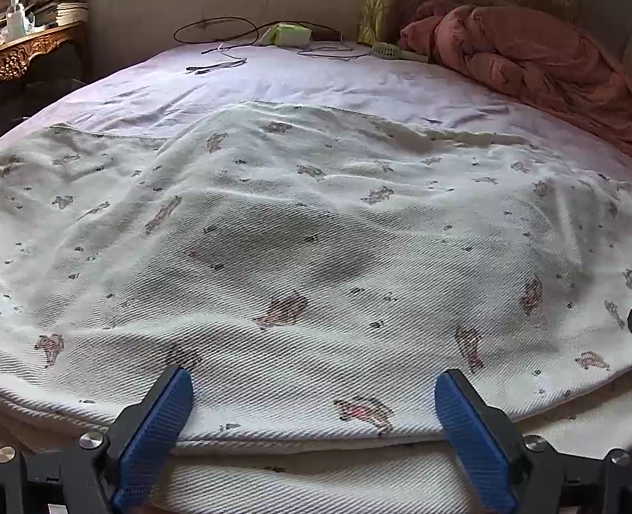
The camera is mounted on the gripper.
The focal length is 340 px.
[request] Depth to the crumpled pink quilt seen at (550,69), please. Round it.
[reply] The distance between the lens and the crumpled pink quilt seen at (550,69) is 0.67 metres.
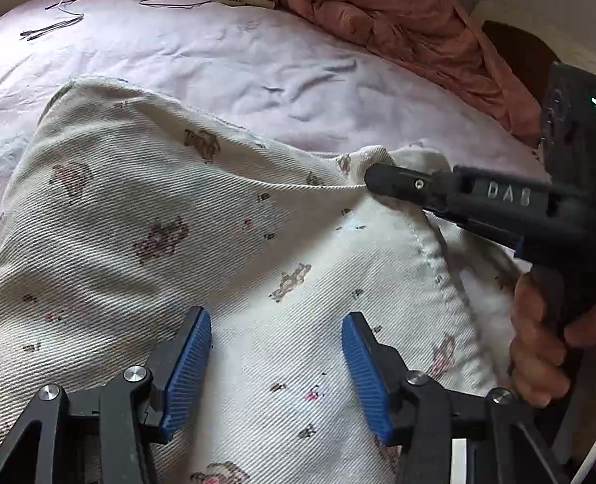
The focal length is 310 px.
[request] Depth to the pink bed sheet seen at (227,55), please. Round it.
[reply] The distance between the lens and the pink bed sheet seen at (227,55) is 0.37 metres.
